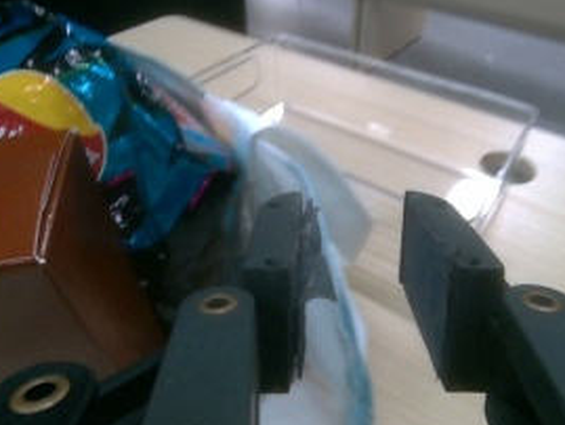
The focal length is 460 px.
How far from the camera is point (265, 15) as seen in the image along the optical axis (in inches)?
91.42

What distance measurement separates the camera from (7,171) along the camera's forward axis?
116mm

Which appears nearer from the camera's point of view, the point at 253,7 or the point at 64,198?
the point at 64,198

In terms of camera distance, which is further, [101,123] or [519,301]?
[101,123]

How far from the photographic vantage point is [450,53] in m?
2.019

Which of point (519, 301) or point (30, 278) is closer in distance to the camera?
point (519, 301)

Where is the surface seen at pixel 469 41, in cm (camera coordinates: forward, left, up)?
(210.8, -89.8, 82.3)

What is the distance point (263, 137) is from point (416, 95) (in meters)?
0.390

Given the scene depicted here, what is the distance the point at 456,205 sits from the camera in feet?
1.228

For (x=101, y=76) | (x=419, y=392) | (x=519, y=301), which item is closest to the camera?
(x=519, y=301)

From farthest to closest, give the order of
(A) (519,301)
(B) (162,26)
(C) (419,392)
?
1. (B) (162,26)
2. (C) (419,392)
3. (A) (519,301)

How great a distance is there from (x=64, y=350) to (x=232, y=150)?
0.276 ft

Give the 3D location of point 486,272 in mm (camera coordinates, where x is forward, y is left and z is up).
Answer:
(71, -32, -9)

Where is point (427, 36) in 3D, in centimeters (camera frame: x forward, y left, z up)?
(215.8, -70.8, 85.7)

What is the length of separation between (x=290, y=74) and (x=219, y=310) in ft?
1.688

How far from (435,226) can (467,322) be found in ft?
0.061

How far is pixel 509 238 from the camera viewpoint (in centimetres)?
34.5

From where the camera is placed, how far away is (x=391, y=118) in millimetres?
472

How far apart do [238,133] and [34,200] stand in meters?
0.077

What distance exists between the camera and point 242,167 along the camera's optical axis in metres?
0.170

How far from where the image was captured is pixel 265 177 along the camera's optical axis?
0.169 m

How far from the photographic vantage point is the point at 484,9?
4.686ft

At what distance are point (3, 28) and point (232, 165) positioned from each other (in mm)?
118
